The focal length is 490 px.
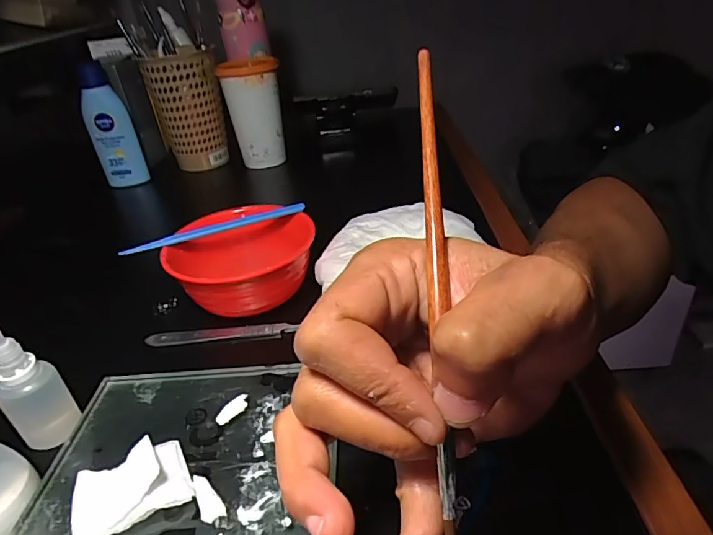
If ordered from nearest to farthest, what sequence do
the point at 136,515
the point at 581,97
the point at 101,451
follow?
1. the point at 136,515
2. the point at 101,451
3. the point at 581,97

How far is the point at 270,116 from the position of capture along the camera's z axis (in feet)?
2.00

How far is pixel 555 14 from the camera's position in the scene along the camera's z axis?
895 millimetres

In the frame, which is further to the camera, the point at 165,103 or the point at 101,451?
the point at 165,103

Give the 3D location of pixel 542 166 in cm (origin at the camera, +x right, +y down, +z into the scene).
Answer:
(41.4, -22.4, 108.2)

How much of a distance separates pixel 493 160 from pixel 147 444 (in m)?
1.00

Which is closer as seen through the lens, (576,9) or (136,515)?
(136,515)

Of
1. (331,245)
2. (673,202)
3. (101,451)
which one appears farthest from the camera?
(331,245)

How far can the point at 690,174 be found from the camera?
0.948ft

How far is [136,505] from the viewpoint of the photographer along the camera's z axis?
218mm

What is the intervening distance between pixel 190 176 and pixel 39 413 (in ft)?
1.45

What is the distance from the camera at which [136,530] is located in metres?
0.22

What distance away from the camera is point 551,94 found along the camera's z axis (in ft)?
3.38

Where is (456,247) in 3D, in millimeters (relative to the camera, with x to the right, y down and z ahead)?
(34, -7, 169)

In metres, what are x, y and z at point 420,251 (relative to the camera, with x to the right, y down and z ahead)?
(0.022, -0.006, 0.168)

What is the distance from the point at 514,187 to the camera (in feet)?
3.87

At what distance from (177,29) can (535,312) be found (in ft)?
2.42

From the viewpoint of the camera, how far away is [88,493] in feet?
0.75

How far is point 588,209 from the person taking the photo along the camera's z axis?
309 mm

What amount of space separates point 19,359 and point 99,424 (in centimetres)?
5.6

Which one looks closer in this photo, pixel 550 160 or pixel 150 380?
pixel 150 380

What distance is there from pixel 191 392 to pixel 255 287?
0.253 feet

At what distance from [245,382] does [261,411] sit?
0.03 m
